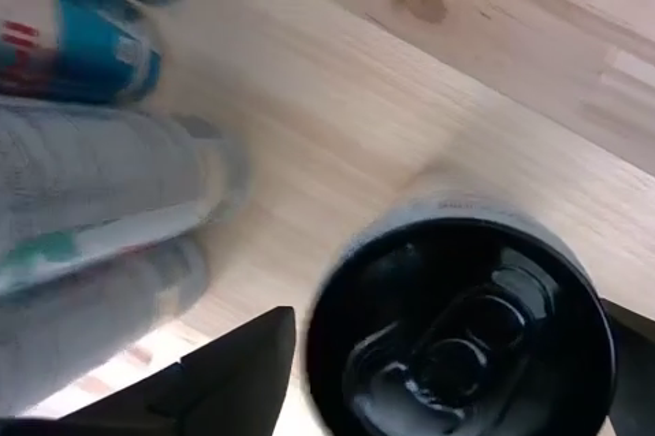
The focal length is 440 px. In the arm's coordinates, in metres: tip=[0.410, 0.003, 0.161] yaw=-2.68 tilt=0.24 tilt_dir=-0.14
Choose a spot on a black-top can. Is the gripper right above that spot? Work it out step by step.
Black-top can: pixel (461, 350)
Spot straight below the gripper: (430, 326)
Gap right in the image ≈ 0.008 m
Gap up in the image ≈ 0.005 m (as if seen from straight overhead; perspective puts the point's pixel below the landing spot)
Image right, in the arm's axes = (cos(yaw), sin(yaw)) = (cos(-2.68), sin(-2.68)) = (-0.895, -0.445)
Image up, in the arm's axes = (-sin(yaw), cos(yaw)) = (0.445, -0.895)
Move = gap right · image right + gap up · image up = 0.008 · (-0.895, -0.445) + 0.005 · (0.445, -0.895) = (-0.005, -0.008) m
New position = tip + move = (0.410, 0.003) + (-0.005, -0.008) = (0.405, -0.005) m
Distance to move = √((-0.005)² + (-0.008)²) = 0.009 m
Lined up (within 0.02 m)? 0.009 < 0.02, so yes
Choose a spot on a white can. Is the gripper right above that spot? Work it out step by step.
White can: pixel (33, 339)
Spot straight below the gripper: (430, 326)
Gap right in the image ≈ -0.132 m
Gap up in the image ≈ -0.017 m
Image right, in the arm's axes = (cos(yaw), sin(yaw)) = (cos(-2.68), sin(-2.68)) = (-0.895, -0.445)
Image up, in the arm's axes = (-sin(yaw), cos(yaw)) = (0.445, -0.895)
Move = gap right · image right + gap up · image up = -0.132 · (-0.895, -0.445) + (-0.017) · (0.445, -0.895) = (0.111, 0.074) m
New position = tip + move = (0.410, 0.003) + (0.111, 0.074) = (0.521, 0.077) m
Distance to move = √(0.111² + 0.074²) = 0.133 m
Lined up (within 0.02 m)? 0.133 ≥ 0.02, so no
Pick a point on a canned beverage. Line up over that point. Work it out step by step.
Canned beverage: pixel (63, 49)
Spot straight below the gripper: (430, 326)
Gap right in the image ≈ -0.150 m
Gap up in the image ≈ 0.084 m
Image right, in the arm's axes = (cos(yaw), sin(yaw)) = (cos(-2.68), sin(-2.68)) = (-0.895, -0.445)
Image up, in the arm's axes = (-sin(yaw), cos(yaw)) = (0.445, -0.895)
Move = gap right · image right + gap up · image up = -0.150 · (-0.895, -0.445) + 0.084 · (0.445, -0.895) = (0.172, -0.008) m
New position = tip + move = (0.410, 0.003) + (0.172, -0.008) = (0.582, -0.005) m
Distance to move = √(0.172² + (-0.008)²) = 0.172 m
Lined up to begin with (within 0.02 m)? 0.172 ≥ 0.02, so no
